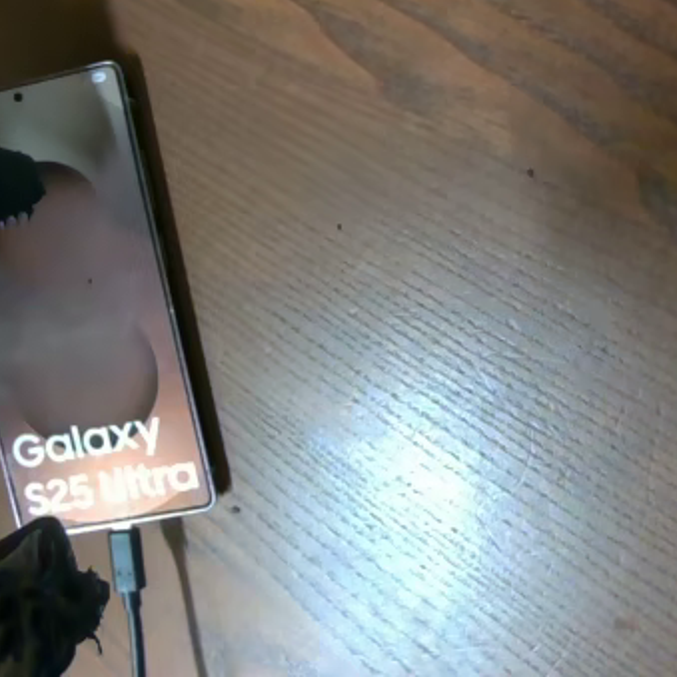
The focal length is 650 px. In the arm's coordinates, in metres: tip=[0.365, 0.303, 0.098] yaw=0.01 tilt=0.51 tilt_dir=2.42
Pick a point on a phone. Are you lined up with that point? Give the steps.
Phone: at (66, 290)
Going straight down, the gripper lands at: (517, 402)
Gap right in the picture: about -0.157 m
Gap up in the picture: about 0.030 m
Picture right, in the arm's axes = (cos(yaw), sin(yaw)) = (cos(0.01), sin(0.01)) = (1.000, 0.010)
Picture up, in the arm's axes = (-sin(yaw), cos(yaw)) = (-0.010, 1.000)
Move = gap right * picture right + gap up * picture up = -0.157 * (1.000, 0.010) + 0.030 * (-0.010, 1.000) = (-0.157, 0.028) m
Target = tip + move = (0.365, 0.303) + (-0.157, 0.028) = (0.208, 0.331) m
Distance to move = sqrt((-0.157)^2 + 0.028^2) = 0.159 m
Lined up (within 0.02 m)? 0.159 >= 0.02, so no
